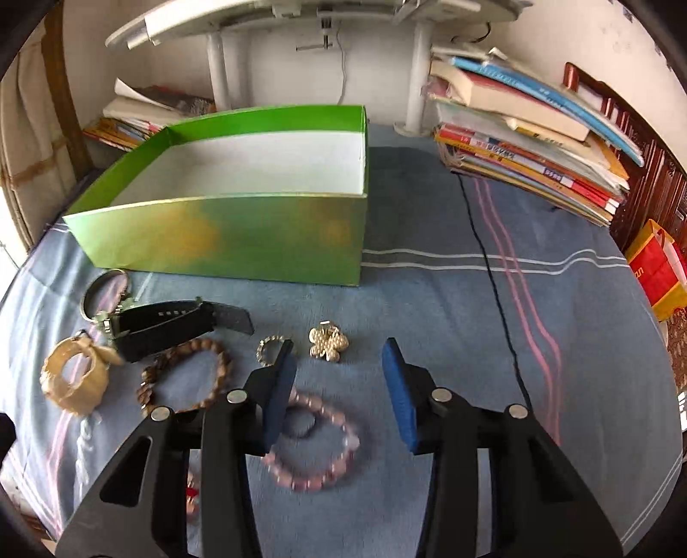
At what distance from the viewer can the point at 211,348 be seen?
0.481 feet

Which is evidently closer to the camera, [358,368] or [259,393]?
[259,393]

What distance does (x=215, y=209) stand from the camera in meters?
0.133

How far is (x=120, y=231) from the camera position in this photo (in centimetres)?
14.8

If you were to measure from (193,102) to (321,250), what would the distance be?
1.552 ft

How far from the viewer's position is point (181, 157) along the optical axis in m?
0.285

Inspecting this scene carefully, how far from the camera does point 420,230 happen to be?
220mm

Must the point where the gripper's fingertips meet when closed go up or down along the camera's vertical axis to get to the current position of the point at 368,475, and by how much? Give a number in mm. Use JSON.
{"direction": "down", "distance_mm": 63}

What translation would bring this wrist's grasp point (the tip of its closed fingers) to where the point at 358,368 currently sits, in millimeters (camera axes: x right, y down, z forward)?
(10, 15, 16)

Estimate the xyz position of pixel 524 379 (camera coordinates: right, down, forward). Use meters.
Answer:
(0.120, 0.065, 0.132)

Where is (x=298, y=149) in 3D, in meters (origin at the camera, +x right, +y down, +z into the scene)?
(-0.049, -0.154, 0.285)

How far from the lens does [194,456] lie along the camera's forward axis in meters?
0.110

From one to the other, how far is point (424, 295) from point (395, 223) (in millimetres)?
76

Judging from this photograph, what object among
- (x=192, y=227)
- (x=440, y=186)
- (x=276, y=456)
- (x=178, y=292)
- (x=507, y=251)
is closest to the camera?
(x=276, y=456)

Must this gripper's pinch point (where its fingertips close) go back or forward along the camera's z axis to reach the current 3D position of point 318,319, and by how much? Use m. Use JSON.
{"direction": "forward", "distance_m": 0.037}

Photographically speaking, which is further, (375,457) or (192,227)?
(192,227)

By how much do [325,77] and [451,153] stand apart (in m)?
0.284

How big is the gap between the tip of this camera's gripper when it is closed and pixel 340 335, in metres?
0.019

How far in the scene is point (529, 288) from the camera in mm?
179

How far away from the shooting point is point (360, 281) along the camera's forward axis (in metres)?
0.185

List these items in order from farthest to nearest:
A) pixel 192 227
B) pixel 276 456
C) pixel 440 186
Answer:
pixel 440 186 > pixel 192 227 > pixel 276 456

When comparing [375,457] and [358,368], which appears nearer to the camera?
[375,457]

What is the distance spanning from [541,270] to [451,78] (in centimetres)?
23.3

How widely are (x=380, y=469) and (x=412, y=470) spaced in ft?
0.055

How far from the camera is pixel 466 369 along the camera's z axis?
0.142m

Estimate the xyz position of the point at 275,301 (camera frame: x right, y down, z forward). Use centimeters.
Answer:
(-4.3, 1.5, 17.4)

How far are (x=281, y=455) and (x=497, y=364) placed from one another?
13.9 cm
